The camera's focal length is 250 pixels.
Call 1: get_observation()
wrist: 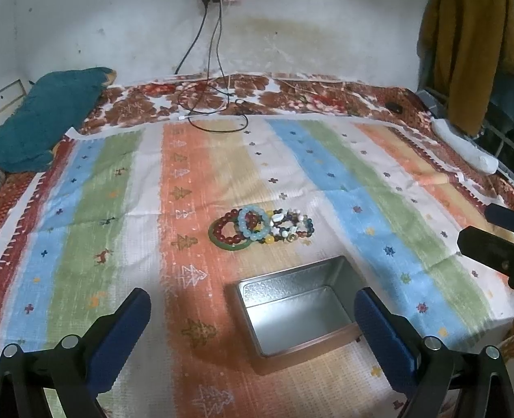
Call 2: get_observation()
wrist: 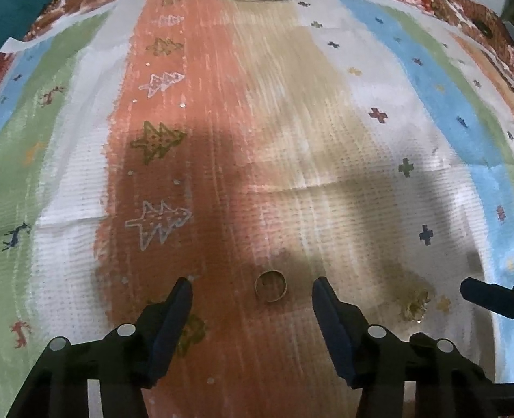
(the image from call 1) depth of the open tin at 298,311 0.292 meters.
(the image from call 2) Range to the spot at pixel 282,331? 0.129 meters.
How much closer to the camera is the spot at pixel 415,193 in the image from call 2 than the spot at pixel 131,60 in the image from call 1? 0.655 meters.
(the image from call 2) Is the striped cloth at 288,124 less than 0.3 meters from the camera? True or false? True.
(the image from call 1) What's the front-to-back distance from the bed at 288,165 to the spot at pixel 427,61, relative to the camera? 0.418 meters.
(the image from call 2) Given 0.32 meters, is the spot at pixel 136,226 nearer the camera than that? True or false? True.
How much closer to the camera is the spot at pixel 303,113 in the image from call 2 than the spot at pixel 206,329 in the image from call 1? 0.074 meters.
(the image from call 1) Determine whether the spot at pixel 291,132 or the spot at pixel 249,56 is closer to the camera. The spot at pixel 291,132.
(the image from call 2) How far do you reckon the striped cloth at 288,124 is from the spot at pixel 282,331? 0.145 meters.
